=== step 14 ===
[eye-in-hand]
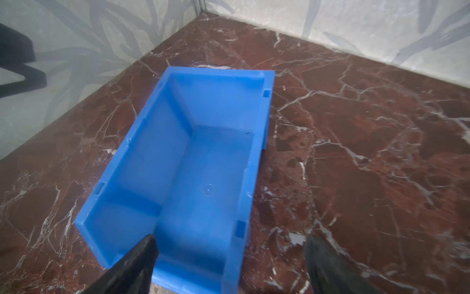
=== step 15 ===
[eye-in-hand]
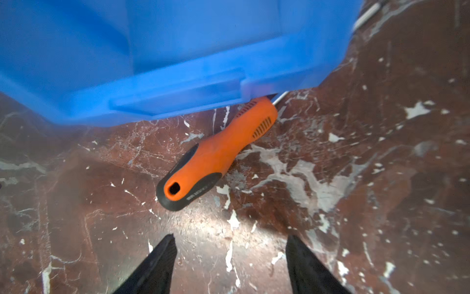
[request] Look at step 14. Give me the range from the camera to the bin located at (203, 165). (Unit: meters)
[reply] About 0.277 m.
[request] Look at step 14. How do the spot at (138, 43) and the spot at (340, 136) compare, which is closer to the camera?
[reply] The spot at (340, 136).
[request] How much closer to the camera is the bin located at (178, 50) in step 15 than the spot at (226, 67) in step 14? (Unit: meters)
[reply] 0.259 m.
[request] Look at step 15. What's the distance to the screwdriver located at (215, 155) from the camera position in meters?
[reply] About 0.108 m.
